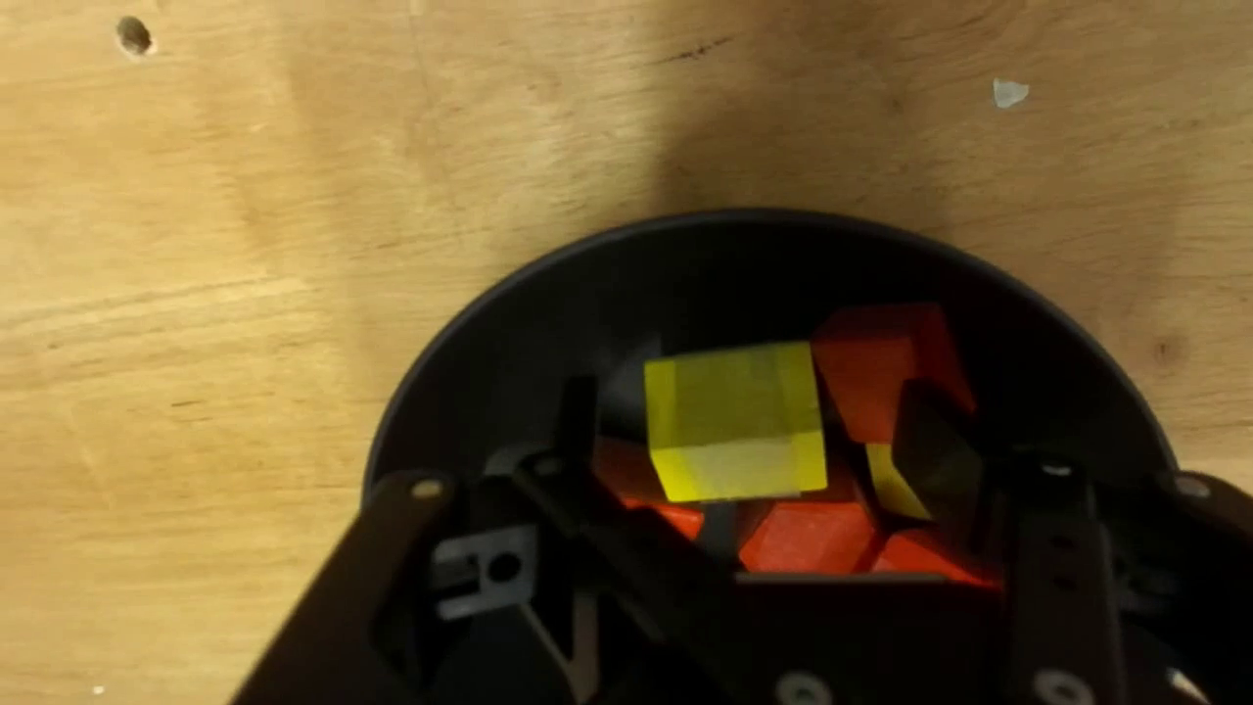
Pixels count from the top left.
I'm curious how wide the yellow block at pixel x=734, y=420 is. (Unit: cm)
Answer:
3.7 centimeters
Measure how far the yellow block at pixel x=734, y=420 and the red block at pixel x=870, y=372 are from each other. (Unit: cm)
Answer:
3.2 centimeters
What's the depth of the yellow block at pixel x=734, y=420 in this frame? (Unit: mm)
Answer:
153 millimeters
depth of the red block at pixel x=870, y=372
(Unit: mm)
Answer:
157 millimeters
